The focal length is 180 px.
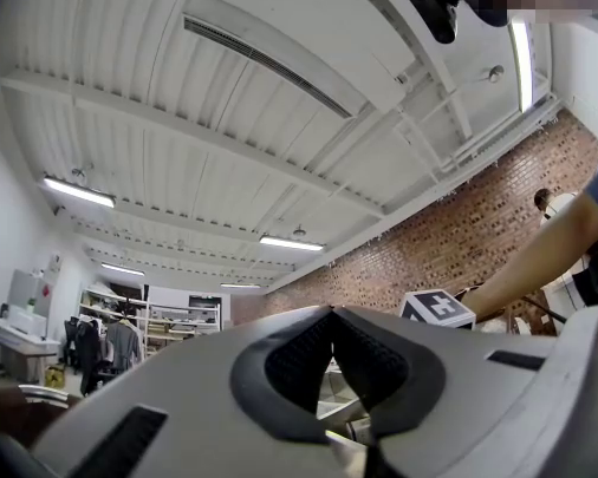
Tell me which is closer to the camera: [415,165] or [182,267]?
[415,165]

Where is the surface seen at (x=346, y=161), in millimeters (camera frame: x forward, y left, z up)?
(1935, -559, 925)

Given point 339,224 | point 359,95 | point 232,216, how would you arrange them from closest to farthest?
point 359,95 → point 232,216 → point 339,224

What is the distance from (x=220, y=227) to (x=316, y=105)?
231.9 centimetres

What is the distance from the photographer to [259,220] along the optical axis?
2872 mm

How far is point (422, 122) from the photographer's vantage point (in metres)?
1.291

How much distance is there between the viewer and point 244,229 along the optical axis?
3090mm

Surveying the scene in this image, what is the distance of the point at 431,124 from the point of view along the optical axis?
142.4 cm

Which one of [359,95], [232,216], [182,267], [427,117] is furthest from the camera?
[182,267]

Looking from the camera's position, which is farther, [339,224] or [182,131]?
[339,224]

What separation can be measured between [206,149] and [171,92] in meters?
0.587

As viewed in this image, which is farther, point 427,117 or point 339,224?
point 339,224

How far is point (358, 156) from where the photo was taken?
187.6 cm

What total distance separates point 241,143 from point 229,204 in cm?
105.9

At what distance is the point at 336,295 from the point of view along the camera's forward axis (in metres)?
3.571

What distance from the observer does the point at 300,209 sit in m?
2.698

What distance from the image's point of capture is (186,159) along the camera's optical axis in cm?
168.9

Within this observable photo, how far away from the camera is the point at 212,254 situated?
375.3cm

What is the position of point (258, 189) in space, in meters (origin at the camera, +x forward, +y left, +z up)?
(2.234, 0.534, 0.634)

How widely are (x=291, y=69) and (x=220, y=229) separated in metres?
2.527

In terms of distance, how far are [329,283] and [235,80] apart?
3676 mm

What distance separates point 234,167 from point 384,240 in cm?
255.2

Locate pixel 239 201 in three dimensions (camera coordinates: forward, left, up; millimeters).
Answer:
(2398, 833, 513)
